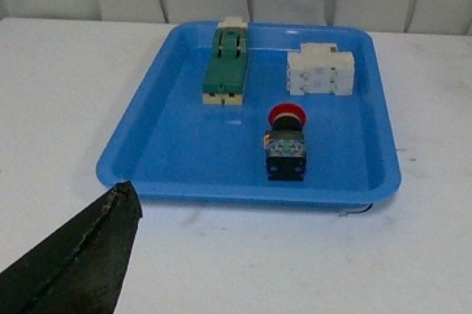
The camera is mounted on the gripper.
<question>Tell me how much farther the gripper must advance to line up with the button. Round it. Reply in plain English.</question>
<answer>I'd say 31 centimetres.</answer>
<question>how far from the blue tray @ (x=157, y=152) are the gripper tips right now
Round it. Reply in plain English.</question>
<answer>I estimate 43 centimetres.</answer>
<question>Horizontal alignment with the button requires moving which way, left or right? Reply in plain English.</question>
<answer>Pretty sure it's left.</answer>
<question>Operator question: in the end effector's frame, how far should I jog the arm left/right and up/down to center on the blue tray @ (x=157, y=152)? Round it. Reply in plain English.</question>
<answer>Shift 14 centimetres to the left and 25 centimetres down.</answer>
